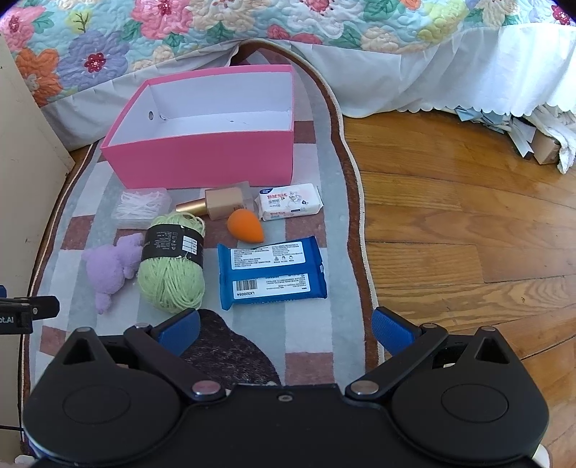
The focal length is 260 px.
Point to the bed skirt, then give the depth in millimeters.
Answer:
(414, 79), 399 millimeters

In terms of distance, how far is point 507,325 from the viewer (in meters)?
0.310

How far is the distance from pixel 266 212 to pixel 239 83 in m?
0.273

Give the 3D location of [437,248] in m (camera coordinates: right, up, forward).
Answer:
(0.235, -0.001, 0.368)

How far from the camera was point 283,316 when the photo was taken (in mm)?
316

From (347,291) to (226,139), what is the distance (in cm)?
24.6

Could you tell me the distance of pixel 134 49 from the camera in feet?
1.241

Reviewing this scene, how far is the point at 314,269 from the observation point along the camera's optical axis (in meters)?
0.329

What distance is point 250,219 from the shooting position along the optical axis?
34.0 cm

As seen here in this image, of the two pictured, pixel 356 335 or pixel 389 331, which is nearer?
pixel 389 331

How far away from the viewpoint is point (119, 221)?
0.347 m

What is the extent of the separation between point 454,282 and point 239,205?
33.7 cm

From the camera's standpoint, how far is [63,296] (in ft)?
1.025

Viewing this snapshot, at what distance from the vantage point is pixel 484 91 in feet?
1.305

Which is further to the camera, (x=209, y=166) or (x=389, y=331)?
(x=209, y=166)

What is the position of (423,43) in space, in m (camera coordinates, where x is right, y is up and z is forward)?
(0.237, 0.353, 0.314)

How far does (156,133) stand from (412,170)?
1.667ft

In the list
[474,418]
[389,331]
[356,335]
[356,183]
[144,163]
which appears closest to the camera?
[474,418]
